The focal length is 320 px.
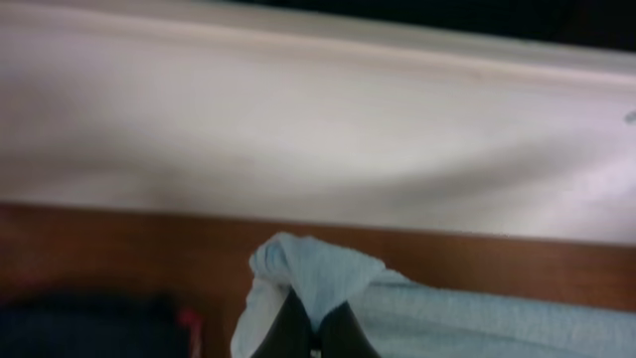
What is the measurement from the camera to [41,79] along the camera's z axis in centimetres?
38.7

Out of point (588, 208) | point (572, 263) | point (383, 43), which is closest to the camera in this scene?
point (383, 43)

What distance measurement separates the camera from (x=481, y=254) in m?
0.655

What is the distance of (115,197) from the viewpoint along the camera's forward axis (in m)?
0.582

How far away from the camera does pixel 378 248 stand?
635mm

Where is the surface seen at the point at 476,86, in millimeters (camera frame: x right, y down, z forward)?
(193, -115, 394)

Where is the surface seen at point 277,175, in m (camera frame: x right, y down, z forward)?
(-0.068, -0.007, 0.532)

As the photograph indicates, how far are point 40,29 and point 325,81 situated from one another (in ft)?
1.017

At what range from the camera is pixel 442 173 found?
1.728 feet

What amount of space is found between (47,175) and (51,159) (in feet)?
0.168

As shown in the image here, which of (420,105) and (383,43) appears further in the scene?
(420,105)

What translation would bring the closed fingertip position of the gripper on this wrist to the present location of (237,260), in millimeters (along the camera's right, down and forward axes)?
(-148, 112, 488)

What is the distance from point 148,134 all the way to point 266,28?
24.4 cm

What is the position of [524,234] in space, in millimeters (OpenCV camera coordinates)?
(439, 117, 685)

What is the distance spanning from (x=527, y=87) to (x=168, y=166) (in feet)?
1.709

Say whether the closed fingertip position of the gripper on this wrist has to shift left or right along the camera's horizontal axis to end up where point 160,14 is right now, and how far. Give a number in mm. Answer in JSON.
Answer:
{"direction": "left", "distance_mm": 161}

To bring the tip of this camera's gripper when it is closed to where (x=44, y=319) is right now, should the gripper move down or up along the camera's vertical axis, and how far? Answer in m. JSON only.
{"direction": "down", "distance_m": 0.150}

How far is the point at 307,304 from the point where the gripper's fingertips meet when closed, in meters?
0.021

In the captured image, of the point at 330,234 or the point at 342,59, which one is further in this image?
the point at 330,234

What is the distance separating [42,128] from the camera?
0.452 m

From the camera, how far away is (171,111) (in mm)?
428

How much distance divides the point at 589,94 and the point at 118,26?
0.559 metres

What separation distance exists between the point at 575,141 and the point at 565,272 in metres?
0.332

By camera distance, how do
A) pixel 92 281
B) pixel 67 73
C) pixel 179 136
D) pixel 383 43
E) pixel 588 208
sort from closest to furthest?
pixel 383 43 < pixel 67 73 < pixel 179 136 < pixel 92 281 < pixel 588 208

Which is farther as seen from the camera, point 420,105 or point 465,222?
point 465,222

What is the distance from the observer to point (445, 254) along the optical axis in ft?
2.121

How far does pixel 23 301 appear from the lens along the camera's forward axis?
47.3 cm
